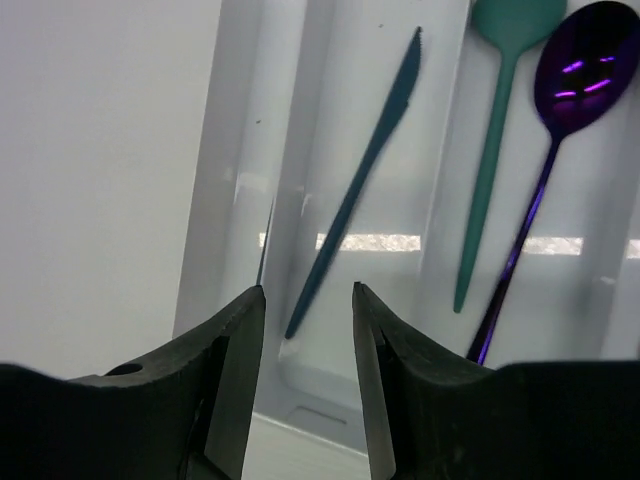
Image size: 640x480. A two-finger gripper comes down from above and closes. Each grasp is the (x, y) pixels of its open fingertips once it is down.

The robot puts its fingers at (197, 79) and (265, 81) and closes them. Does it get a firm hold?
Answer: No

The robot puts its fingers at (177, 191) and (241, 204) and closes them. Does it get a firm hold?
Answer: Yes

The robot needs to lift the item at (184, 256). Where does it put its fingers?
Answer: [[176, 220], [231, 227]]

